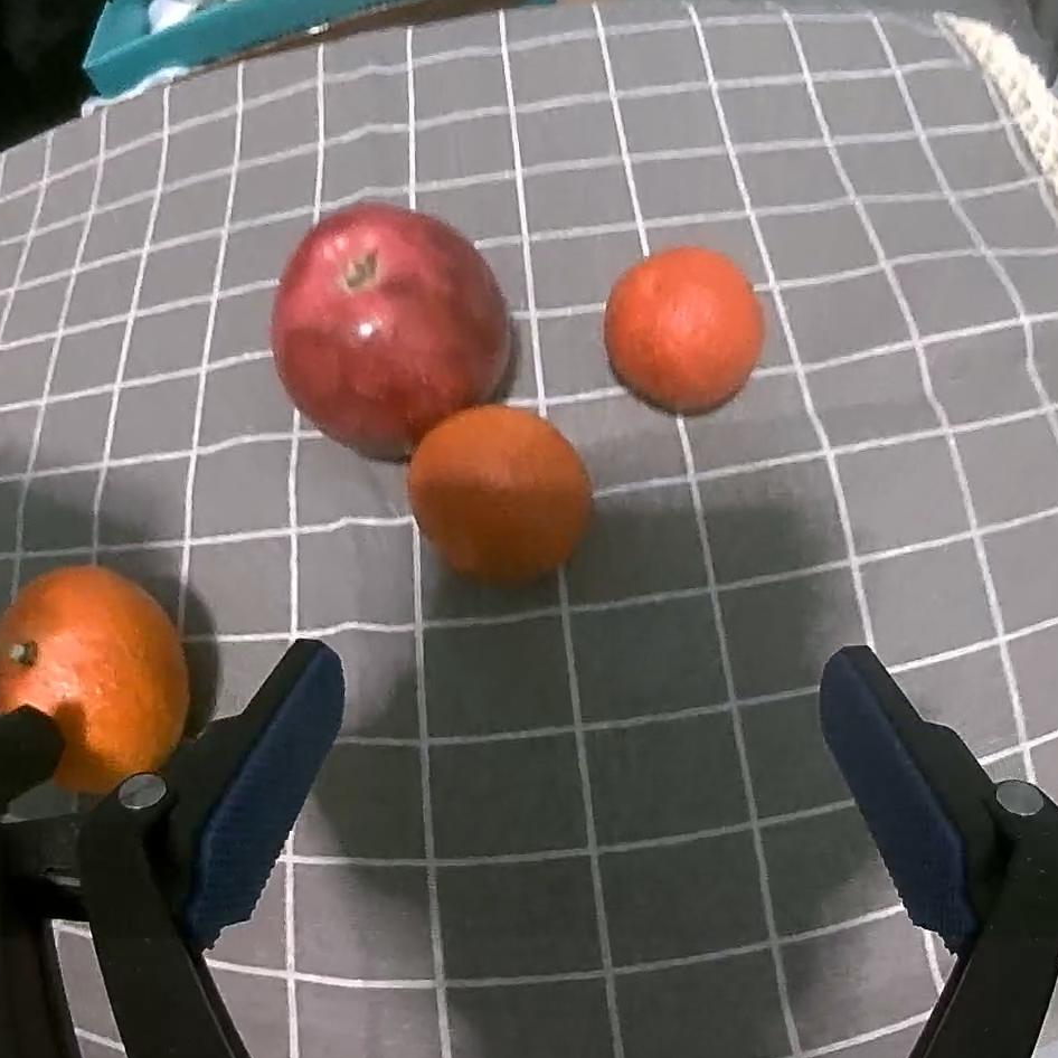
Tell me if the small orange @ column 499, row 488 is up or down from the red apple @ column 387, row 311 in this photo.
Down

Fingers open to 30 mm. Is the small orange @ column 499, row 488 too wide for them? Reply YES or NO.
YES

